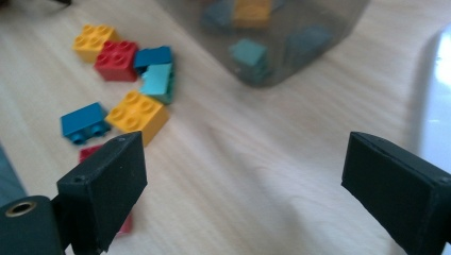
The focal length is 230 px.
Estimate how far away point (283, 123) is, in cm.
17.5
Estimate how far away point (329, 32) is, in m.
0.171
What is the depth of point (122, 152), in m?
0.078
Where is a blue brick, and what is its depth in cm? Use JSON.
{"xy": [83, 124], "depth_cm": 17.4}
